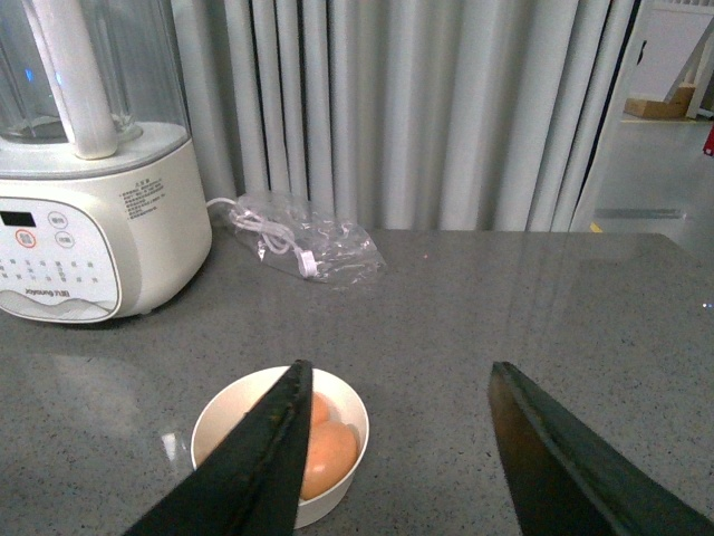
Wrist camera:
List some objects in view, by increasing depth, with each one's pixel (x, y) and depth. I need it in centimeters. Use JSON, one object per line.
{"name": "brown egg", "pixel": [333, 451], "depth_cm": 29.0}
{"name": "white bowl", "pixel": [227, 409], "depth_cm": 32.4}
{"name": "clear plastic bag", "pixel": [288, 233], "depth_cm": 59.2}
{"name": "white power cable", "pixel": [279, 238], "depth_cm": 59.7}
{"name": "white curtain", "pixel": [397, 114], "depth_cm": 61.1}

